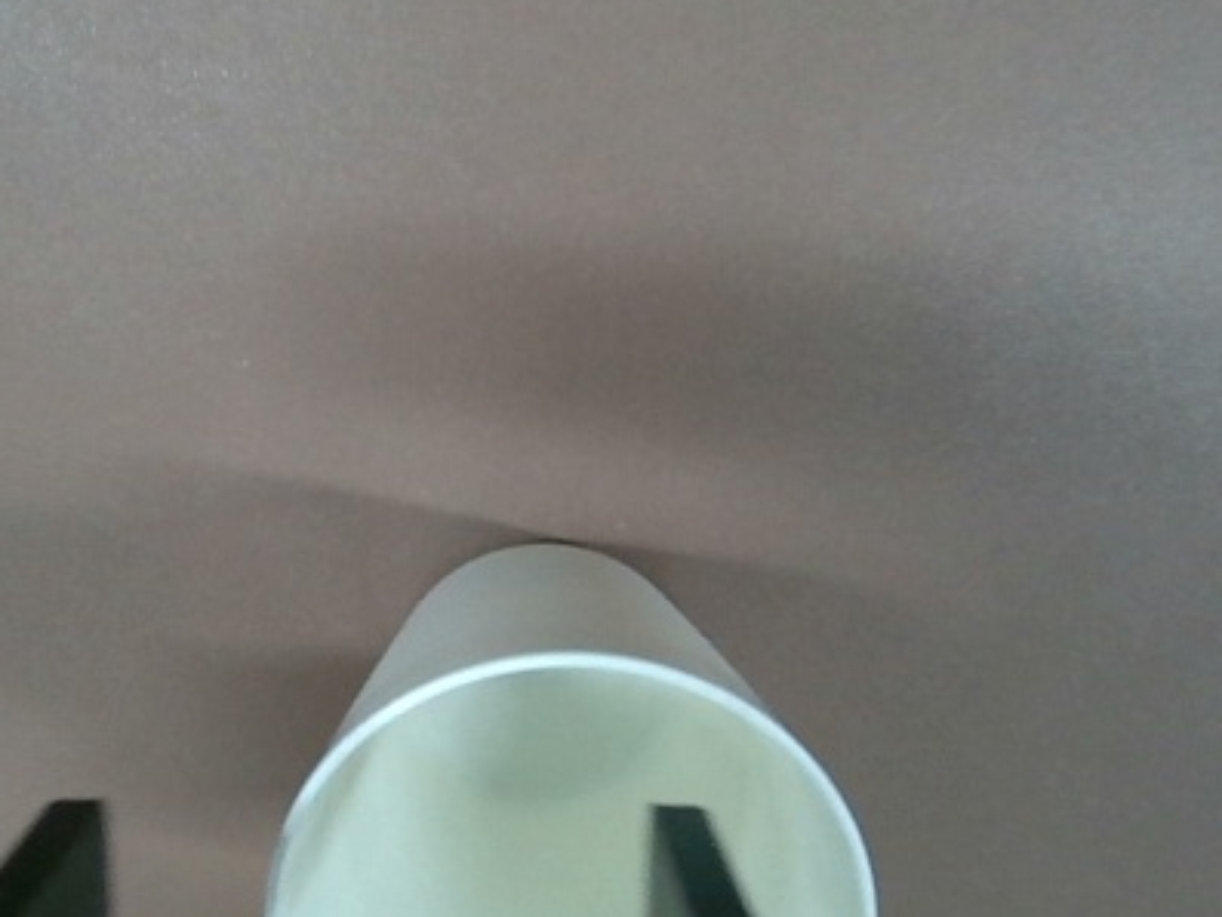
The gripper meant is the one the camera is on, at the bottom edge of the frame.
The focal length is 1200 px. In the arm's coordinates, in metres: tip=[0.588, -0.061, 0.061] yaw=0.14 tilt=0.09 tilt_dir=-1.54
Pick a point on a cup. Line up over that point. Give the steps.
Cup: at (457, 881)
Where the gripper would land: (398, 710)
Gap right in the picture ~ 0.010 m
Gap up in the picture ~ -0.021 m
Picture right, in the arm's axes = (cos(yaw), sin(yaw)) = (cos(0.14), sin(0.14)) = (0.990, 0.140)
Picture up, in the arm's axes = (-sin(yaw), cos(yaw)) = (-0.140, 0.990)
Move = gap right * picture right + gap up * picture up = 0.010 * (0.990, 0.140) + (-0.021) * (-0.140, 0.990) = (0.013, -0.019) m
New position = tip + move = (0.588, -0.061) + (0.013, -0.019) = (0.601, -0.080) m
Distance to move = sqrt(0.013**2 + (-0.019)**2) = 0.023 m
Lined up before moving (within 0.02 m)? 0.023 >= 0.02, so no
